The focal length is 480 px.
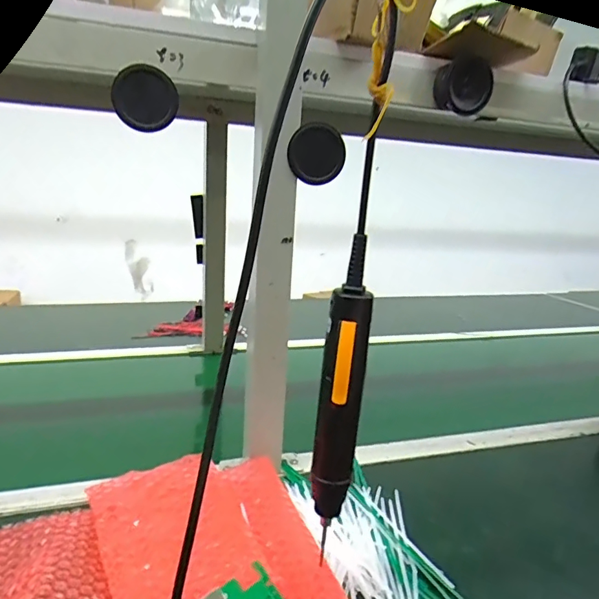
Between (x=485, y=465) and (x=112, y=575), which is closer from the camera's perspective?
(x=112, y=575)

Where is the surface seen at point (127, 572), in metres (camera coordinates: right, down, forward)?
(-0.142, 0.225, 0.395)

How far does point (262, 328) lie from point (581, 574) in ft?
1.31

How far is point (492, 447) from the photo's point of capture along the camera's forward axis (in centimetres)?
67.8

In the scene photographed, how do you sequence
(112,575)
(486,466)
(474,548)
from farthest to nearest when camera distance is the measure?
(486,466) → (474,548) → (112,575)

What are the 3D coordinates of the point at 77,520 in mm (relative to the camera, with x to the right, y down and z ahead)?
(-214, 214, 463)

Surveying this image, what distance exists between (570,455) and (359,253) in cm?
54.4

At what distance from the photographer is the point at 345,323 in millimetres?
342

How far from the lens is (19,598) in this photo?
37.0 cm

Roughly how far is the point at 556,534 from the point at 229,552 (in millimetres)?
356

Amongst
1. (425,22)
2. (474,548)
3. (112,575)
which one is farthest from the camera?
(425,22)

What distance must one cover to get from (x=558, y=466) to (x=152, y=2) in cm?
78.2

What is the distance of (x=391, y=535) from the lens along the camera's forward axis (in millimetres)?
485

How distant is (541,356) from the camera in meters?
1.20

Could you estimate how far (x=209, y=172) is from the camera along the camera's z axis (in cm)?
91.2

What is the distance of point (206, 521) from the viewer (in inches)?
18.01

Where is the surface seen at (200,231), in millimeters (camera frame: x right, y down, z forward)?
(-198, -136, 962)

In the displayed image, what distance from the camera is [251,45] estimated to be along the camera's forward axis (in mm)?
511

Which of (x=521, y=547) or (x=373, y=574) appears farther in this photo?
(x=521, y=547)

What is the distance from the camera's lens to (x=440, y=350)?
1123 millimetres

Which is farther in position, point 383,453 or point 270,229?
point 383,453

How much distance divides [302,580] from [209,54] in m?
0.53
